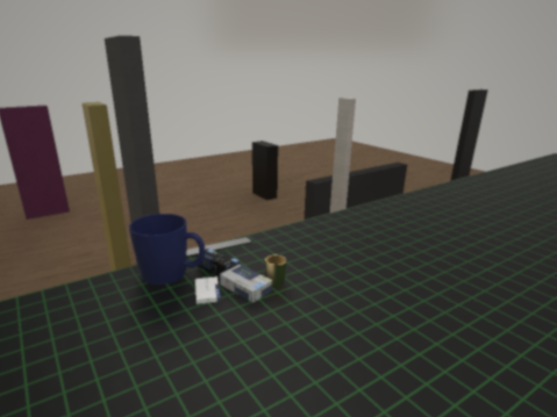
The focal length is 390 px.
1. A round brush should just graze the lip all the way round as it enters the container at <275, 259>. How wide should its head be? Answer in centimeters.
Around 3 cm
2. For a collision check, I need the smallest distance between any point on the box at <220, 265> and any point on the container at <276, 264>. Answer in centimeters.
Around 5 cm
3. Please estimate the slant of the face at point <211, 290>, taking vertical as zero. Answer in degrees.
Around 89 deg
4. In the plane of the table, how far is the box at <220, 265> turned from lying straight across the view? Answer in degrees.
Around 35 deg
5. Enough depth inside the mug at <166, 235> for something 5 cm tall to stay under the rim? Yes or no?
Yes
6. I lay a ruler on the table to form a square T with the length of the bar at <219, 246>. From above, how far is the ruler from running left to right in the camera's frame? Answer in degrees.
Around 61 deg
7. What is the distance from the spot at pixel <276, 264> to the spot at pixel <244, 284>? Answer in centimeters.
Around 7 cm
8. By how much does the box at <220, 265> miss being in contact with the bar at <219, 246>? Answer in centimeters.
Around 3 cm
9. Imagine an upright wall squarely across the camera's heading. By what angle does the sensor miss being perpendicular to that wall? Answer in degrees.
Around 69 deg
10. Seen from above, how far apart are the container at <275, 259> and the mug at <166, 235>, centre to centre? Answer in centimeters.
Around 18 cm
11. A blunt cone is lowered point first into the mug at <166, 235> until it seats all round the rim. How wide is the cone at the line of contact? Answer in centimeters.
Around 8 cm
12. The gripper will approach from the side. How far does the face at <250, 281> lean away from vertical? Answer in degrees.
Around 89 deg
